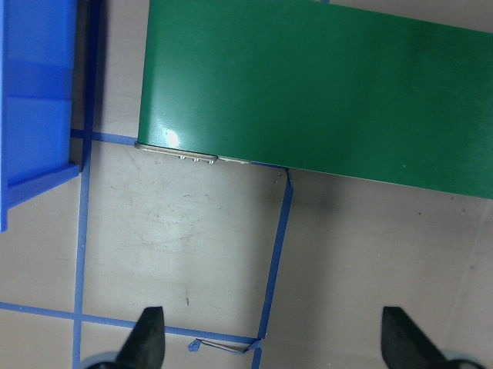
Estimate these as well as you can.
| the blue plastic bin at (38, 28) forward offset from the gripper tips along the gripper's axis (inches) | 6.8 |
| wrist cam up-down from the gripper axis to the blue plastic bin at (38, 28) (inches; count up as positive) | 7.1 |
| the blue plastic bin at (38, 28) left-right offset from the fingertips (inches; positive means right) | -7.8 |
